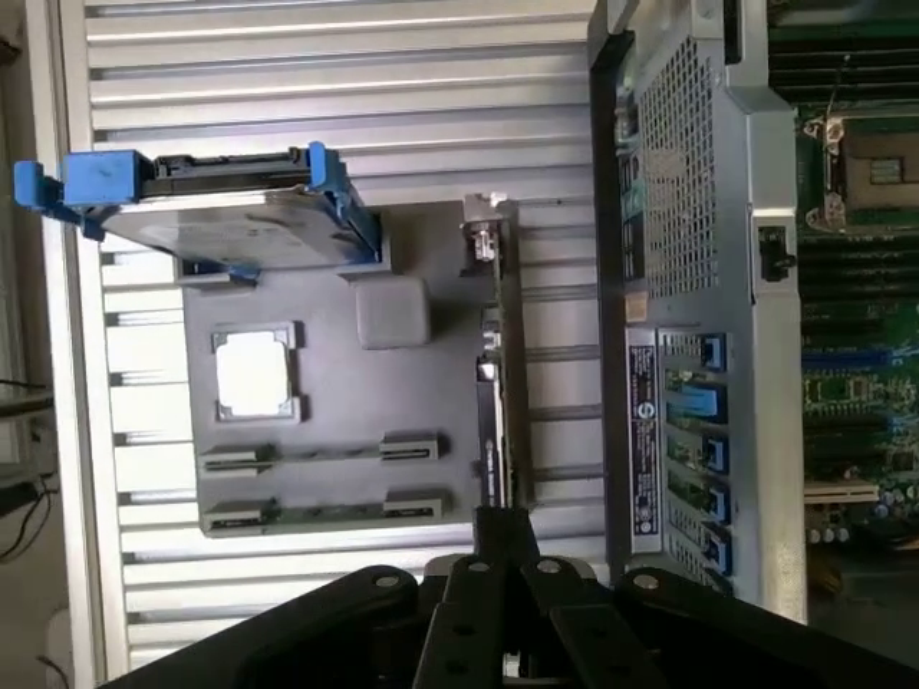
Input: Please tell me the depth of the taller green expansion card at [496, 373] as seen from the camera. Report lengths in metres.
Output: 0.290 metres
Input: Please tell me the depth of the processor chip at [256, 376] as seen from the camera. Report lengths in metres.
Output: 0.349 metres
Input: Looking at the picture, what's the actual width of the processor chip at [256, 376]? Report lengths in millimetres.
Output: 48 millimetres
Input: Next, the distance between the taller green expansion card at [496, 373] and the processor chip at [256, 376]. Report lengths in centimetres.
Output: 15.6 centimetres
